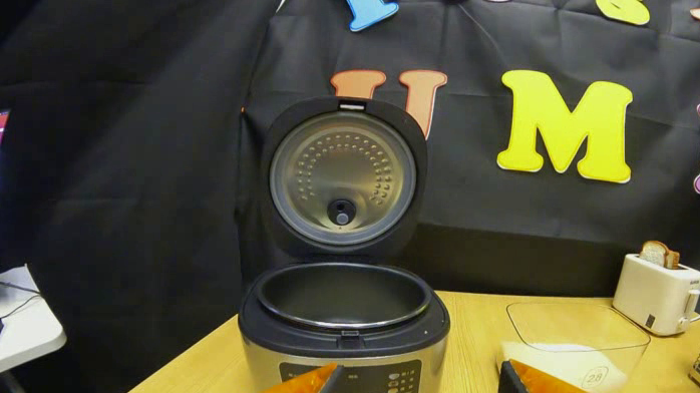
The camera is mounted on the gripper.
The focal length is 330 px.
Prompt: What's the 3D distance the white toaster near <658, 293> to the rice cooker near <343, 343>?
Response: Roughly 610 mm in a straight line.

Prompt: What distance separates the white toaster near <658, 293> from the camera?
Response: I'd say 364 mm.

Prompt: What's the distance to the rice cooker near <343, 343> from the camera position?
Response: That's 217 mm.

